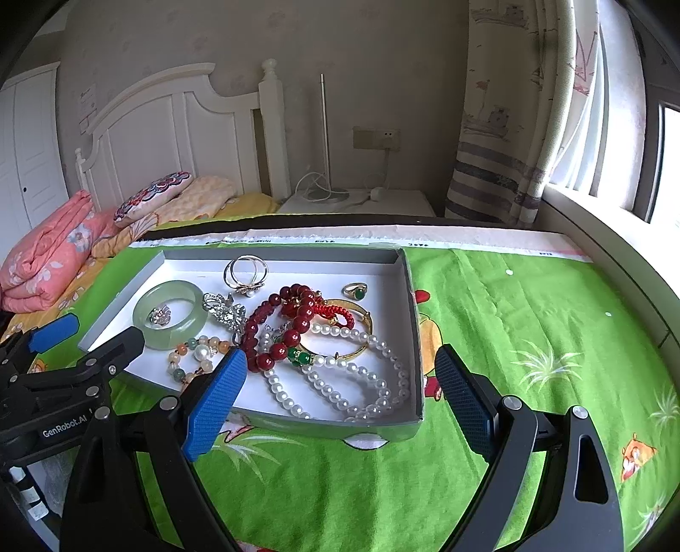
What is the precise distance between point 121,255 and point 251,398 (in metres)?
0.401

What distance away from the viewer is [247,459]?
122 mm

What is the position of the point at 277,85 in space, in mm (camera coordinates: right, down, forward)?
(-239, -720, 747)

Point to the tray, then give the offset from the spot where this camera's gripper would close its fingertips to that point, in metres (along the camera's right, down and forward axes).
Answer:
[414, 341], offset (0.045, 0.002, 0.033)

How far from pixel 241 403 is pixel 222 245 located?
244mm

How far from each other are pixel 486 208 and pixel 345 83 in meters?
0.665

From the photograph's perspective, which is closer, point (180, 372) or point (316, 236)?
point (180, 372)

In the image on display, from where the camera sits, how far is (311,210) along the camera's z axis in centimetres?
82.3

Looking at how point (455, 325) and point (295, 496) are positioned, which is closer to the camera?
point (295, 496)

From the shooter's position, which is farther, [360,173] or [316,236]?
[360,173]

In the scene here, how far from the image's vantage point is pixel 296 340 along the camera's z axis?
0.521ft

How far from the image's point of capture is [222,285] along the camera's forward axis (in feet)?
0.847

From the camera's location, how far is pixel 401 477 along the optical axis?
113 millimetres

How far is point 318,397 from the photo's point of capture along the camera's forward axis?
15.8 cm

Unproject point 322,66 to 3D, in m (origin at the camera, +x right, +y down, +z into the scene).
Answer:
(-0.071, -0.787, 0.722)

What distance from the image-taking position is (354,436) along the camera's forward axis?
12.8 centimetres

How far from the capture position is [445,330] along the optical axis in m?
0.201

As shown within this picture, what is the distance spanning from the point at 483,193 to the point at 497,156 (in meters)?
0.115
